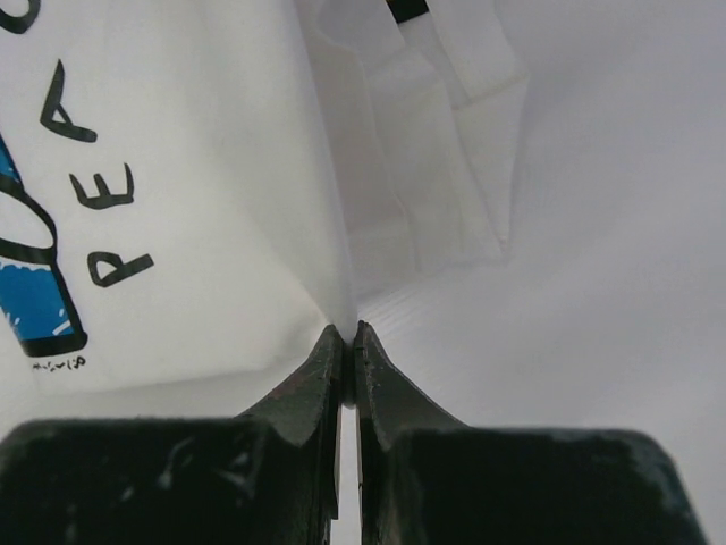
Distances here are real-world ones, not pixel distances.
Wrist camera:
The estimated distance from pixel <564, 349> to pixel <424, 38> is 18.4 cm.
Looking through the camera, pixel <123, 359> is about 20.1 cm away.
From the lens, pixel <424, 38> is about 21.1 cm away.
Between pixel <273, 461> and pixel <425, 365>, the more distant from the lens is pixel <425, 365>.
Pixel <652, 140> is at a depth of 23.2 cm.
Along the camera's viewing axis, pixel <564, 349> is 25.5 cm out.
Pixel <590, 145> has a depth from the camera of 23.1 cm.
